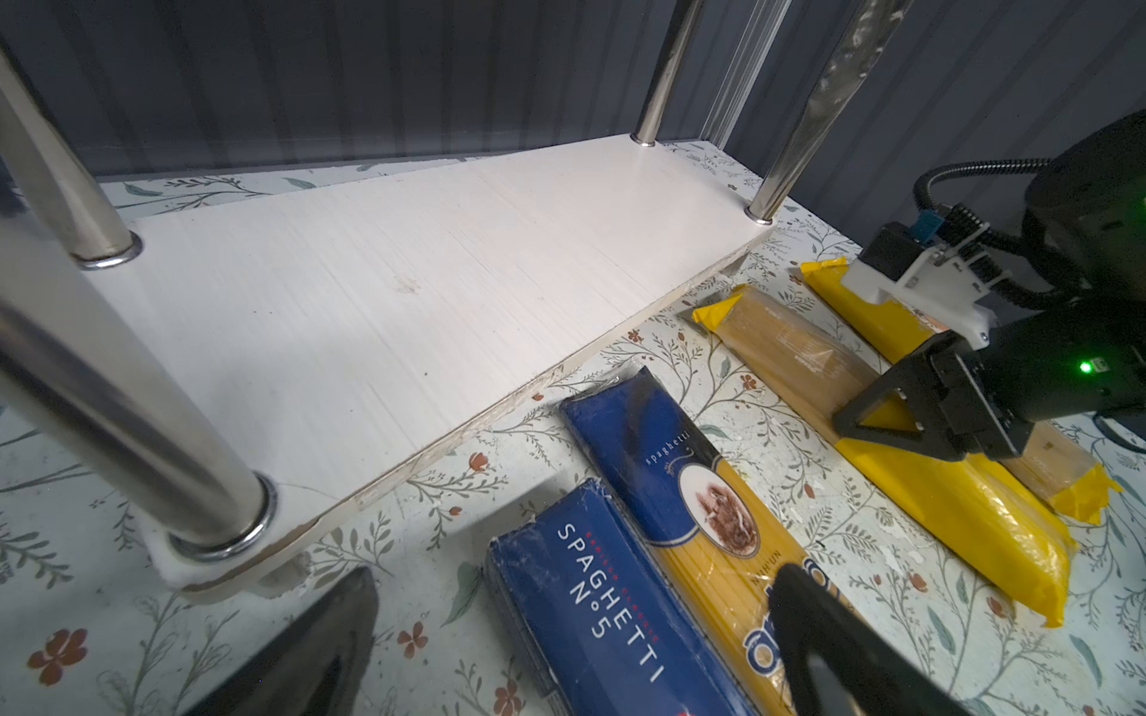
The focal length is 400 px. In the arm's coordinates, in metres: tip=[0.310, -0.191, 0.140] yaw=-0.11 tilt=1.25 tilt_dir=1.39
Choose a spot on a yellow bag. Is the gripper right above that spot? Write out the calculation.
Yellow bag: pixel (969, 500)
Where the gripper would land: (511, 682)
Error right in the picture ≈ 0.299 m
Error up in the picture ≈ 0.092 m
Picture right, in the arm's axes = (cos(yaw), sin(yaw)) = (cos(-0.11), sin(-0.11)) = (0.994, -0.110)
Picture up, in the arm's axes = (-sin(yaw), cos(yaw)) = (0.110, 0.994)
Move = error right × picture right + error up × picture up = 0.299 × (0.994, -0.110) + 0.092 × (0.110, 0.994) = (0.307, 0.059) m
Target = tip + move = (0.310, -0.191) + (0.307, 0.059) = (0.617, -0.132) m
Distance to move = √(0.307² + 0.059²) = 0.313 m
Lined up (within 0.02 m)? 0.313 ≥ 0.02, so no
